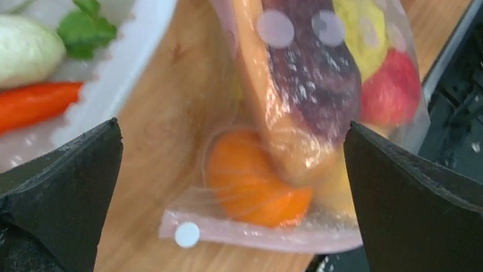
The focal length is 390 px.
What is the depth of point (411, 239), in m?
0.093
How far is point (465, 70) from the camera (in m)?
0.429
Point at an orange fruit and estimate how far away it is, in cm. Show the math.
Pixel: (262, 202)
Endpoints: (213, 145), (292, 225)
Apparent size = √((292 - 213)² + (225 - 145)²) = 112 px
Real size ≈ 7.9 cm
Depth = focal length × real size / apparent size = 390 × 7.9 / 112 = 27.5 cm
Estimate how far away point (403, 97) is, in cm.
30.1
